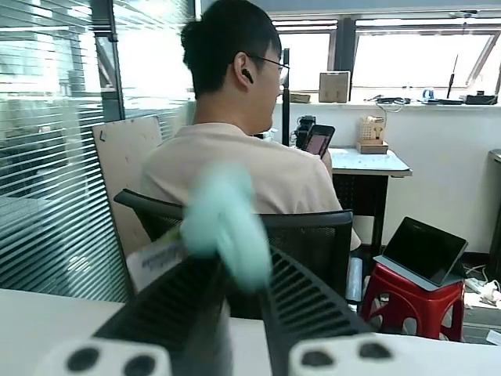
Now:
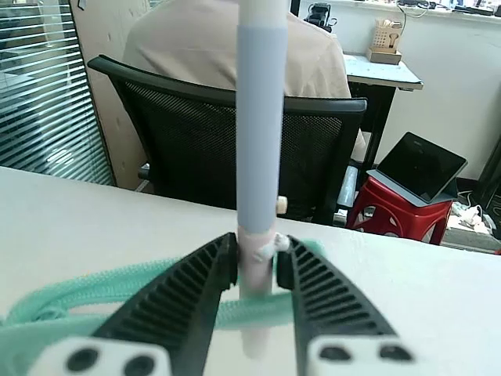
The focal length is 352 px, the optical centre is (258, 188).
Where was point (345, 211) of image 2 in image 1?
[355, 306]
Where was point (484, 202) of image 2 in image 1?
[500, 276]
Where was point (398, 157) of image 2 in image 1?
[401, 242]
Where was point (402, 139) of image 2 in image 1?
[402, 224]
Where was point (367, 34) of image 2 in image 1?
[354, 129]
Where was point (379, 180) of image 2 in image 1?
[387, 266]
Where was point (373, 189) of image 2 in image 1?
[383, 275]
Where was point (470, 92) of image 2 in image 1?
[460, 171]
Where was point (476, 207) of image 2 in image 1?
[493, 283]
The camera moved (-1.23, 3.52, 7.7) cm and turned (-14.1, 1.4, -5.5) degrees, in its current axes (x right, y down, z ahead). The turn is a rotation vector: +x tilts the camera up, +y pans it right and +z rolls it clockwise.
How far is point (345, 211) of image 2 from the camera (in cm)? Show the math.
Same point in image 1: (355, 306)
Lens distortion: small
Corrected for the turn = (355, 306) rotated by (14.1, -1.4, 5.5) degrees = (334, 223)
Disparity in y = 223 - 211 = 12 px
Pixels from centre = 223 - 188 = 35 px
Depth = (focal length × move down - pixels from centre × move ahead) / disparity = (352 × 3.52 - 35 × 7.7) / 12 = (1239.04 - 269.5) / 12 = 969.54 / 12 = 80.8 cm
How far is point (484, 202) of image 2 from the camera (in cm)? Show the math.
Same point in image 1: (500, 276)
Lens distortion: small
Corrected for the turn = (500, 276) rotated by (14.1, -1.4, 5.5) degrees = (474, 208)
Disparity in x = 474 - 484 = -10 px
Pixels from centre = 474 - 258 = 216 px
Depth = (focal length × move right - pixels from centre × move ahead) / disparity = (352 × (-1.23) - 216 × 7.7) / (-10) = (-432.96 - 1663.2) / (-10) = -2096.16 / (-10) = 209.6 cm
